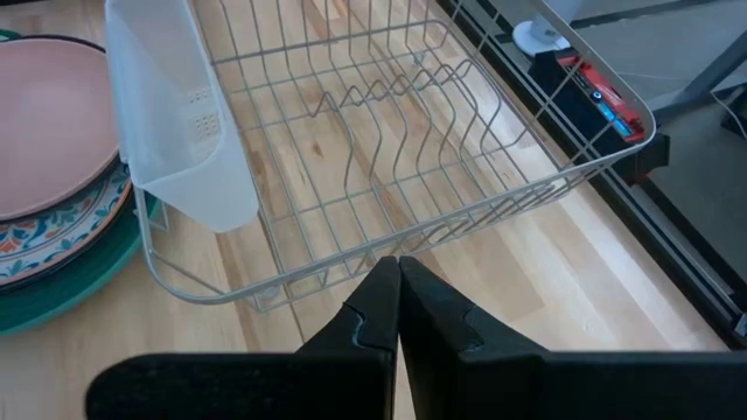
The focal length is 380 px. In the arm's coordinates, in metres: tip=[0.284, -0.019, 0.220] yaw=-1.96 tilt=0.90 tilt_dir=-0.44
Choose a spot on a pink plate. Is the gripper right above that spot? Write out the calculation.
Pink plate: at (58, 134)
Going straight down, the gripper lands at: (365, 374)
Error right in the picture ≈ -0.295 m
Error up in the picture ≈ 0.197 m
Picture right, in the arm's axes = (cos(yaw), sin(yaw)) = (cos(-1.96), sin(-1.96)) = (-0.379, -0.925)
Picture up, in the arm's axes = (-sin(yaw), cos(yaw)) = (0.925, -0.379)
Move = error right · picture right + error up · picture up = -0.295 · (-0.379, -0.925) + 0.197 · (0.925, -0.379) = (0.294, 0.198) m
Target = tip + move = (0.284, -0.019) + (0.294, 0.198) = (0.578, 0.179) m
Distance to move = √(0.294² + 0.198²) = 0.354 m
Lined up (within 0.02 m)? 0.354 ≥ 0.02, so no
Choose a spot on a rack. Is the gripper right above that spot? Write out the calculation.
Rack: at (400, 156)
Going straight down, the gripper lands at: (365, 374)
Error right in the picture ≈ 0.037 m
Error up in the picture ≈ 0.228 m
Picture right, in the arm's axes = (cos(yaw), sin(yaw)) = (cos(-1.96), sin(-1.96)) = (-0.379, -0.925)
Picture up, in the arm's axes = (-sin(yaw), cos(yaw)) = (0.925, -0.379)
Move = error right · picture right + error up · picture up = 0.037 · (-0.379, -0.925) + 0.228 · (0.925, -0.379) = (0.197, -0.121) m
Target = tip + move = (0.284, -0.019) + (0.197, -0.121) = (0.481, -0.140) m
Distance to move = √(0.197² + (-0.121)²) = 0.231 m
Lined up (within 0.02 m)? 0.231 ≥ 0.02, so no
